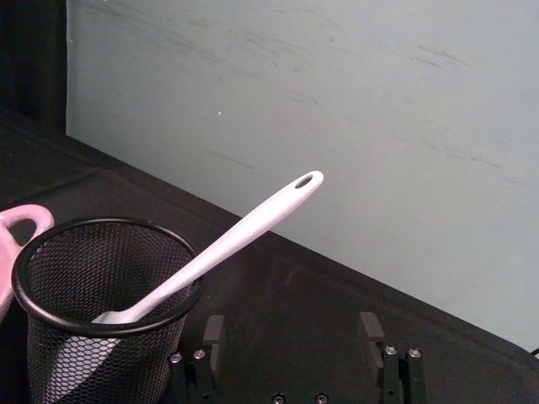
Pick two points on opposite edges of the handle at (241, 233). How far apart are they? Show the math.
Real size ≈ 13.3 cm
Edge pixels: (129, 318), (322, 173)
Size in pixels = √((322 − 129)² + (318 − 173)²) = 241 px
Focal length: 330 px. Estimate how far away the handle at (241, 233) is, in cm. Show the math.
Distance = focal length × real size ÷ size in pixels = 330 × 13.3 ÷ 241 = 18.2 cm
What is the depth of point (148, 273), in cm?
22.0
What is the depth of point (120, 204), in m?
0.392
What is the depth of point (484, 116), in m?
0.590
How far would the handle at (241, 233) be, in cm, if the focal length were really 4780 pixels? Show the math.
Distance = focal length × real size ÷ size in pixels = 4780 × 13.3 ÷ 241 = 263.8 cm
